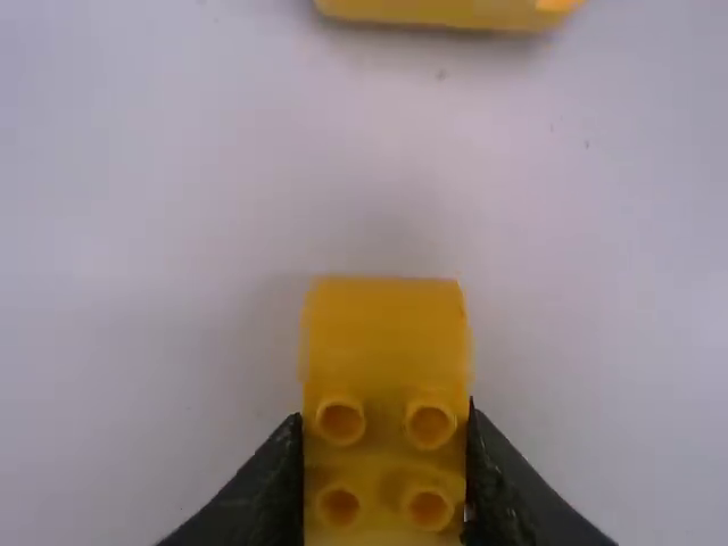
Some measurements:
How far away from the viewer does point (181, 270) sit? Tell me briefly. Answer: Maybe 10.3 cm.
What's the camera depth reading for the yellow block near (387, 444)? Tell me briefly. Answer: Estimated at 8.1 cm.
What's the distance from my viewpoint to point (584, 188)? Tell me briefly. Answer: It's 9.8 cm away.
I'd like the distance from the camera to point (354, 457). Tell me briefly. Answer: Somewhere near 8.1 cm.
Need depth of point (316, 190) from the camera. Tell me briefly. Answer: I'd say 10.0 cm.
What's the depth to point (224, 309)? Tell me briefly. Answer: Estimated at 10.4 cm.
